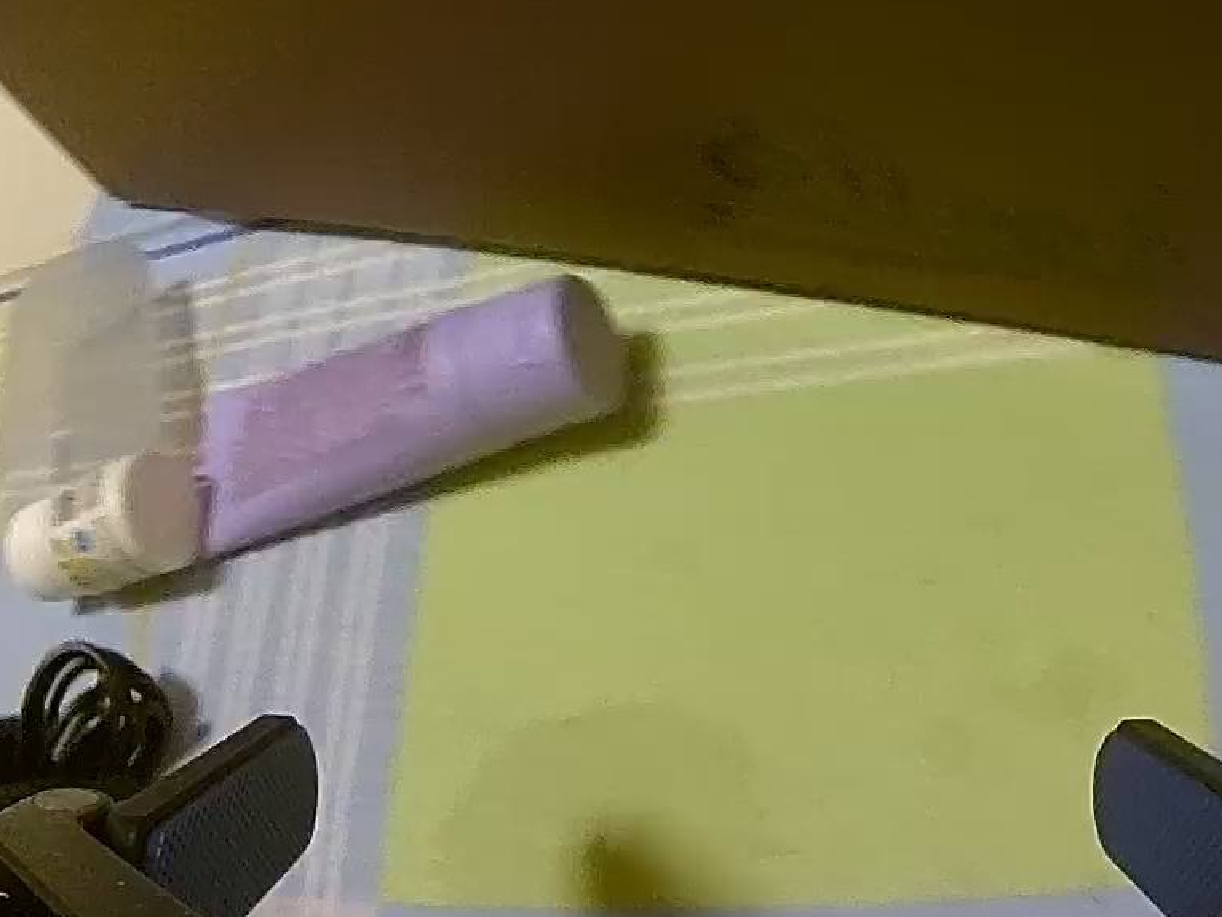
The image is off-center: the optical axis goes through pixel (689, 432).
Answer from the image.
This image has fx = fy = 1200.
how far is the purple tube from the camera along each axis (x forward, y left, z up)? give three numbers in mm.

[237, 72, 4]

